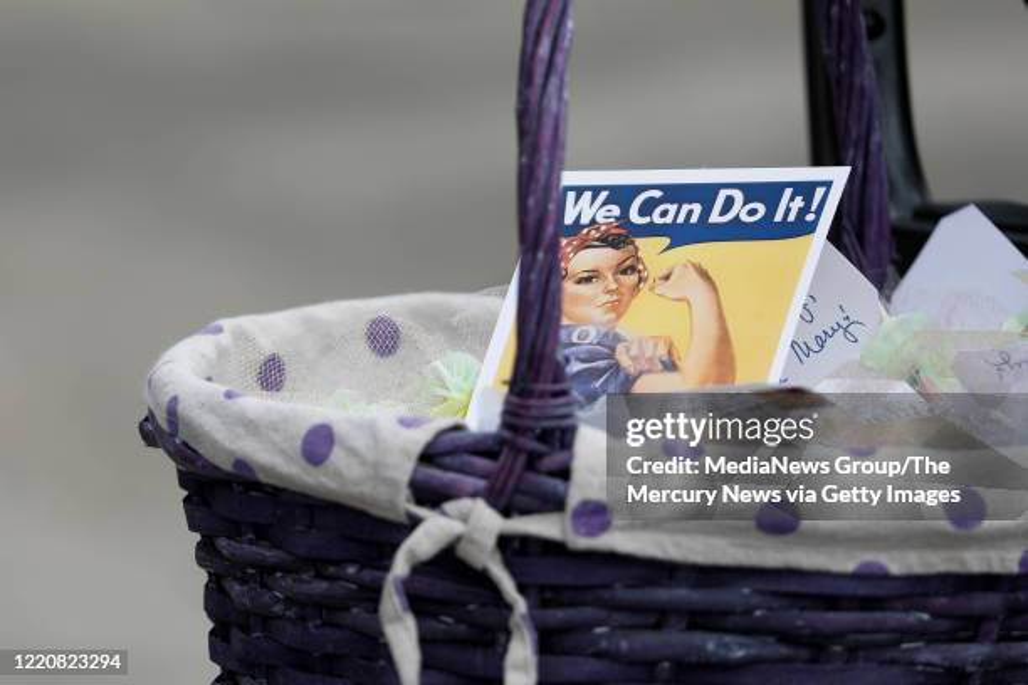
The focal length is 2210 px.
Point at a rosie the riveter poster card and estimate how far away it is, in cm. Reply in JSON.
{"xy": [676, 281], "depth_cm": 76.4}
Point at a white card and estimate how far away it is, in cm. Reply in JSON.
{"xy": [832, 321], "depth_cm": 77.6}
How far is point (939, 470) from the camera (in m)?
0.619
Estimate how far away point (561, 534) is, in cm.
61.2
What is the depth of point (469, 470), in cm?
61.9
